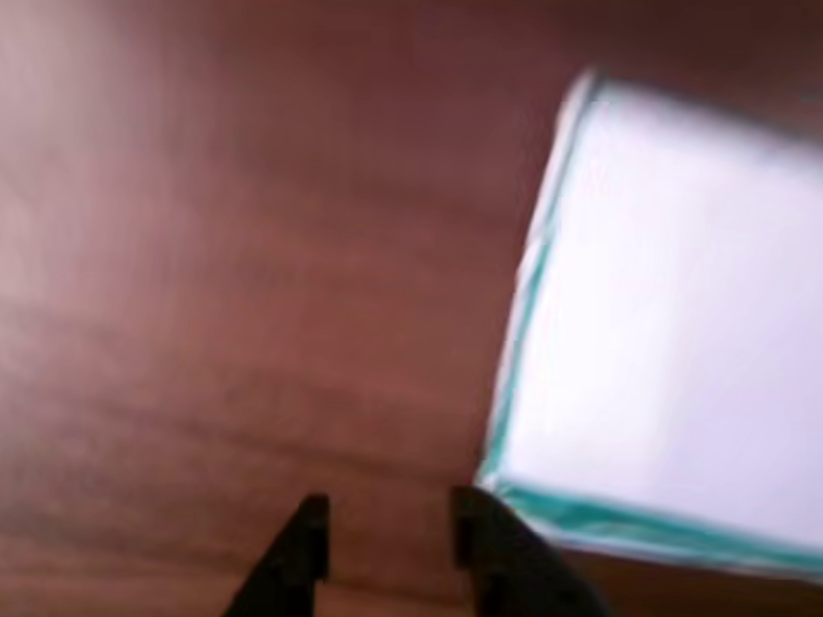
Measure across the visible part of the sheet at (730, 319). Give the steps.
True size ≈ 17.8 cm
Opposite edges: (680, 563), (770, 131)
Size in pixels = sqrt((770 - 680)^2 + (563 - 131)^2) = 441 px
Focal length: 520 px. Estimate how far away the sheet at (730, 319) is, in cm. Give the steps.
Distance from the camera = focal length * true size / size in pixels = 520 * 17.8 / 441 = 21.0 cm
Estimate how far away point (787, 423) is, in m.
0.209
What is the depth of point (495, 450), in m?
0.195
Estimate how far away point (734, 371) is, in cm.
20.8
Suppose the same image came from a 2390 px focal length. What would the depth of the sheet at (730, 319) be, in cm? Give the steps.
Distance from the camera = focal length * true size / size in pixels = 2390 * 17.8 / 441 = 96.5 cm
